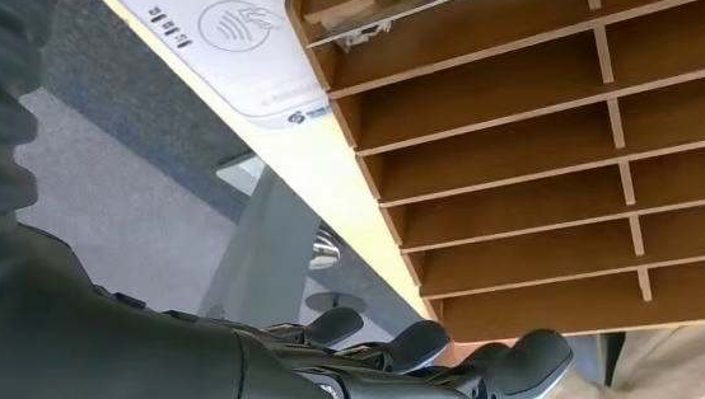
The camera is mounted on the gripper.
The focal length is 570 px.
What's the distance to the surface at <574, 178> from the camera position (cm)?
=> Looks like 22.8 cm.
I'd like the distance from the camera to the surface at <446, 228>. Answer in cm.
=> I'd estimate 24.6 cm.
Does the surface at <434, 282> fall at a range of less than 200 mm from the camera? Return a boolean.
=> False
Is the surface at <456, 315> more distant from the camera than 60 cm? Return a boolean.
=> False
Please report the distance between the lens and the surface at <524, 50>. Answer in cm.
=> It's 20.9 cm away.
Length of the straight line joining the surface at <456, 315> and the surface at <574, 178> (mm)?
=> approx 91 mm
